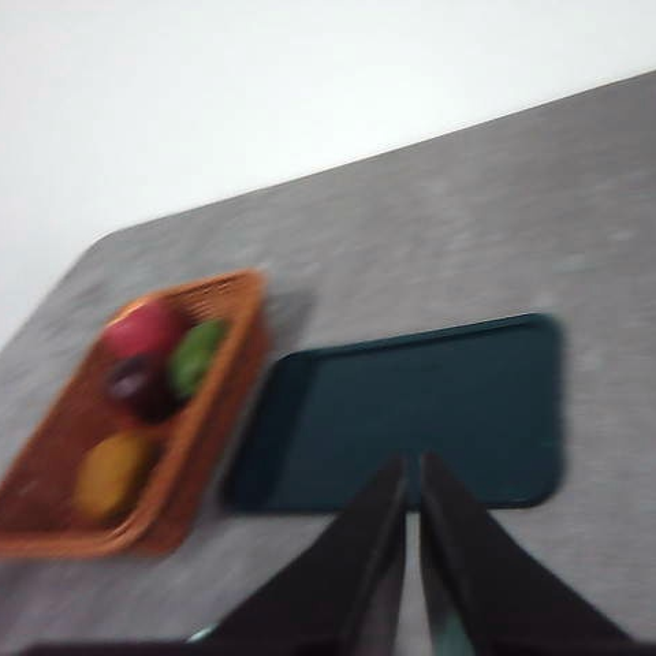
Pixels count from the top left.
Relative to the camera, the flat dark plate @ 413,412 sits at a depth of 0.465 meters.
To be in line with the basket @ 201,412, the fingertips should slide 0.160 meters to the left.
Depth-wise, along the approach, the golden oval fruit @ 114,472 lies in front of the fingers by 0.300 meters.
Compared with the jaws, the golden oval fruit @ 114,472 is off to the left.
